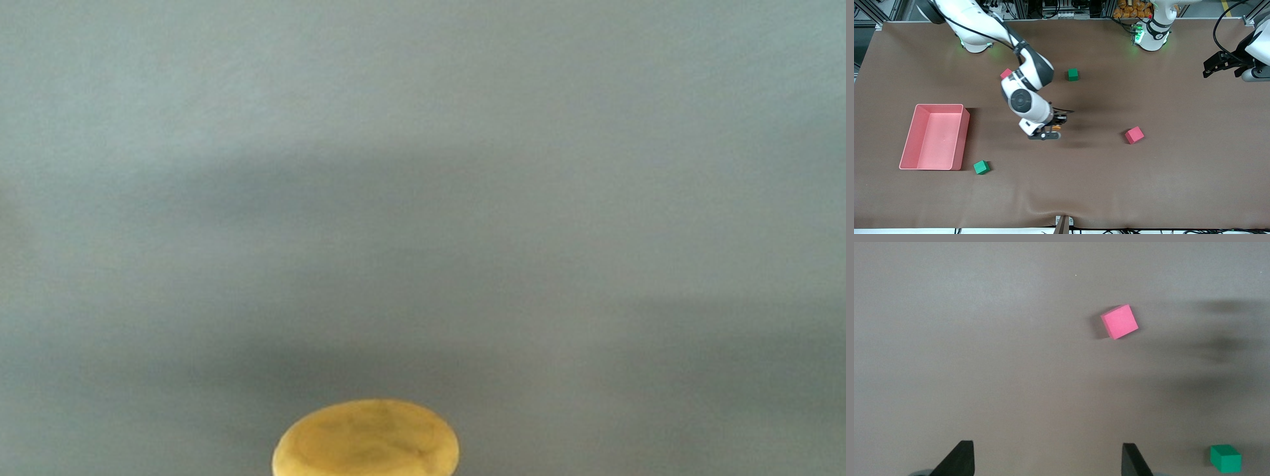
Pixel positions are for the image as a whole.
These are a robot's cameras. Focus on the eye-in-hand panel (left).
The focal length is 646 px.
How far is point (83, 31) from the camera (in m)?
0.294
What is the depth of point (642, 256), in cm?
26.3
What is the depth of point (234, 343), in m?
0.318
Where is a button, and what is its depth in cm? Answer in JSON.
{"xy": [364, 457], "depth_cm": 13.6}
